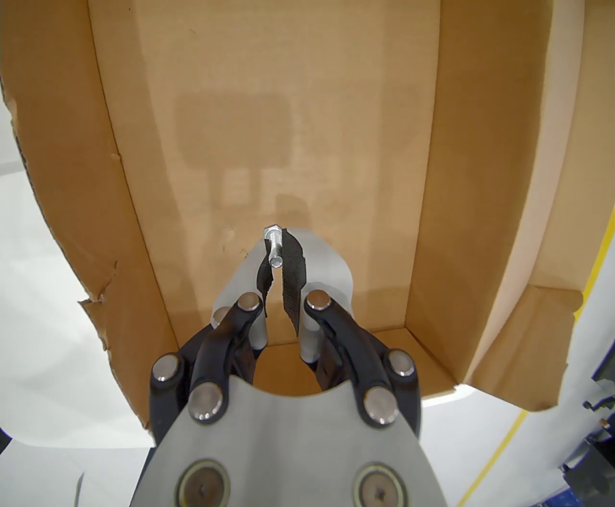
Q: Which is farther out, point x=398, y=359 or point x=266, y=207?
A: point x=266, y=207
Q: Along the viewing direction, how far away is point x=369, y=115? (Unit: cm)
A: 14.5 cm
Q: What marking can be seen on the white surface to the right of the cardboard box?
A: A straight yellow line
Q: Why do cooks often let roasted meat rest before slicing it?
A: Resting helps the meat keep more of its juices when it is cut.
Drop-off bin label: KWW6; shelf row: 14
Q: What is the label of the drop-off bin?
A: The drop-off bin's label is KWW6.
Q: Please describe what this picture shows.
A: A robot gripper holds a small silver bolt between its fingertips above an empty, open cardboard box.
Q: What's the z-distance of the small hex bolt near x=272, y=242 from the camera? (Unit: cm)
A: 12.6 cm
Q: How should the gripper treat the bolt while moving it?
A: Keep a firm, steady grip on it so it doesn't slip out.
